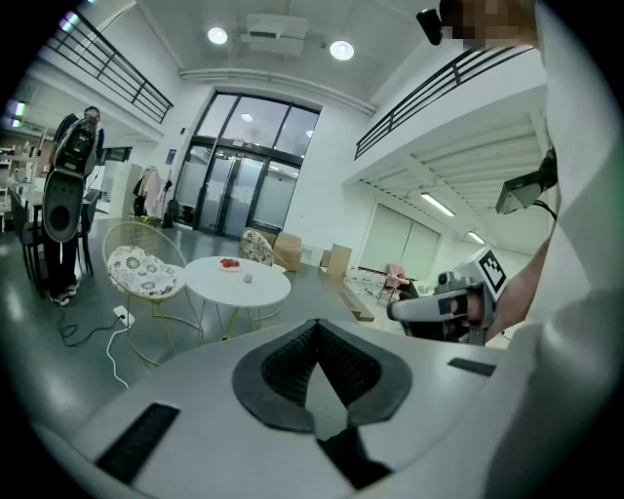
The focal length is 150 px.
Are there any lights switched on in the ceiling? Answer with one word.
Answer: Yes
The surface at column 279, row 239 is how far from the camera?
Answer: Close to 3.15 meters.
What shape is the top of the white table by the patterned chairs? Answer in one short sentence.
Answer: The tabletop is round.
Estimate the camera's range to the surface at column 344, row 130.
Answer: About 3.52 meters.
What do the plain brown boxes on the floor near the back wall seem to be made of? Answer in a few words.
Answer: Brown cardboard.
